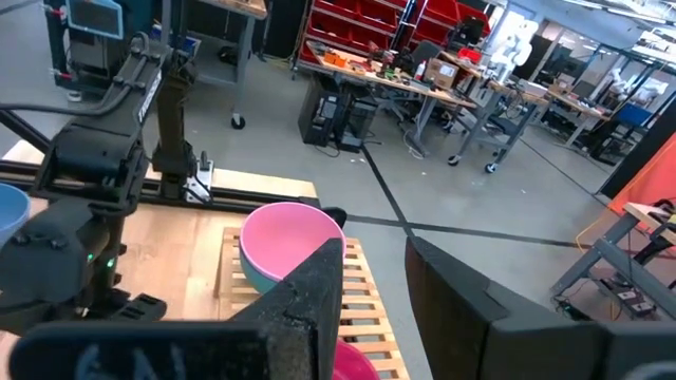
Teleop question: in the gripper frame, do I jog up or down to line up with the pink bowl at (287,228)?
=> down
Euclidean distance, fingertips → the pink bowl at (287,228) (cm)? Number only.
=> 43.6
